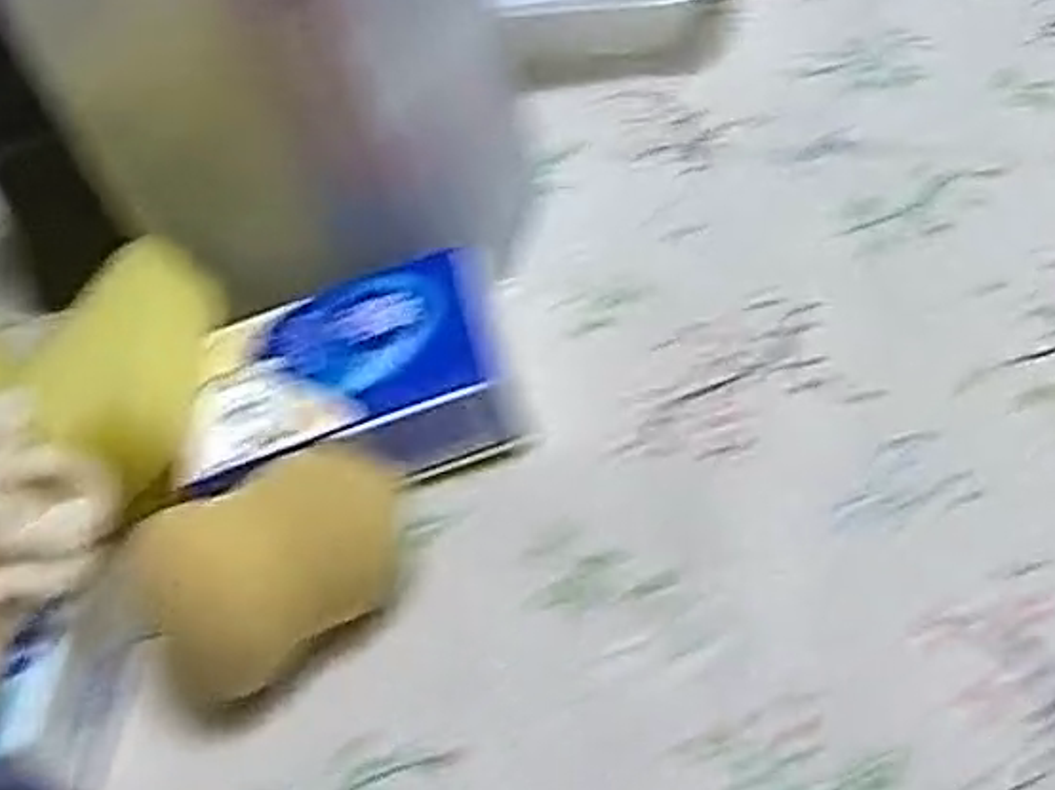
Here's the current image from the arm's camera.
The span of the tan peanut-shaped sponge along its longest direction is 2 in.
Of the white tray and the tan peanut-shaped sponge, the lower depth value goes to the tan peanut-shaped sponge.
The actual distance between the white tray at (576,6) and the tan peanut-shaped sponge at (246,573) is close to 9 in.
